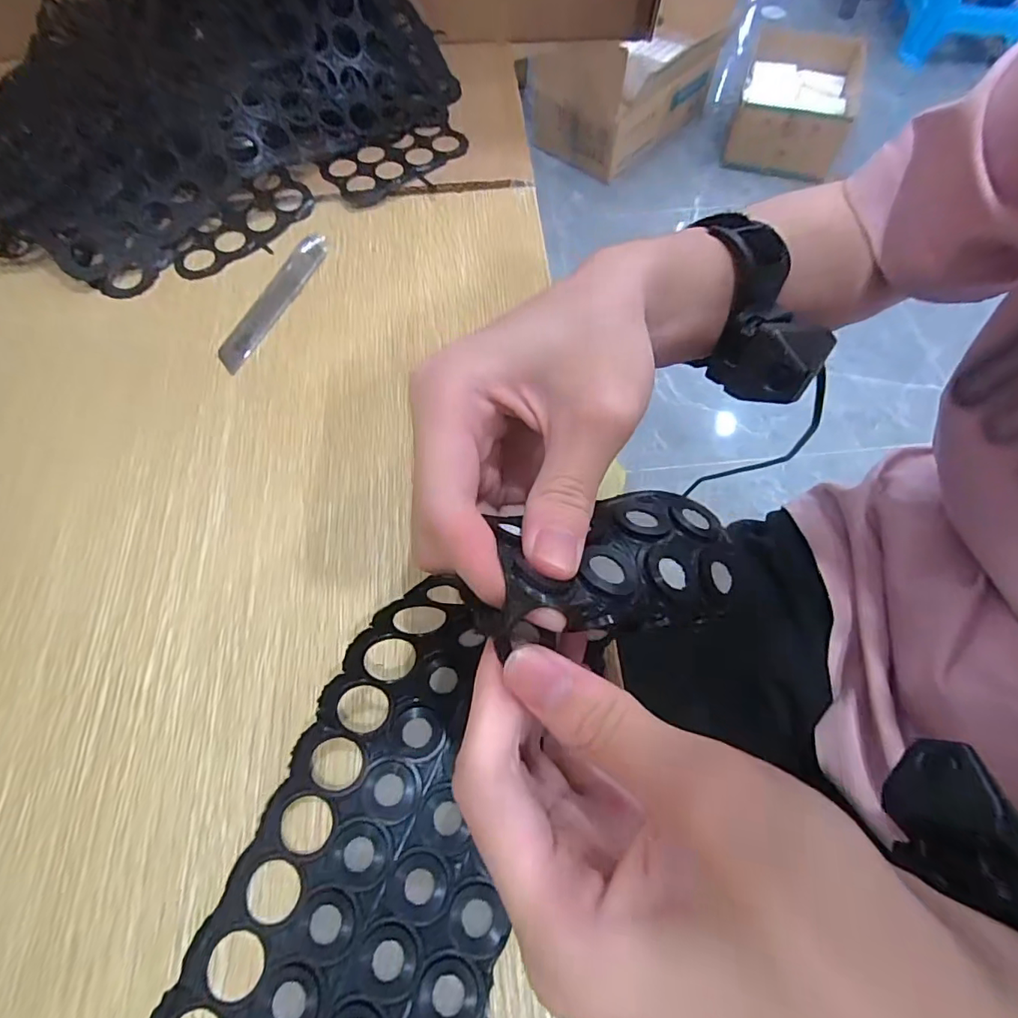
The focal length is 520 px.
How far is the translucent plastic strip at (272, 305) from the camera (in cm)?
30.7
